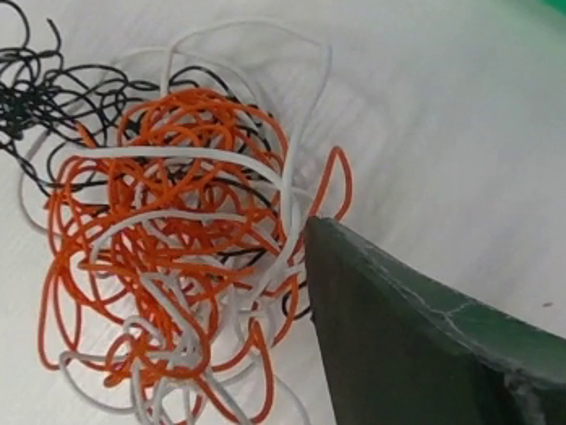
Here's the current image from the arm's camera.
farther object (pixel x=557, y=68 | pixel x=197, y=330) ... pixel x=557, y=68
deeper object, pixel x=372, y=370 vs pixel x=281, y=401 ... pixel x=281, y=401
range to pixel x=424, y=90 ... 10 in
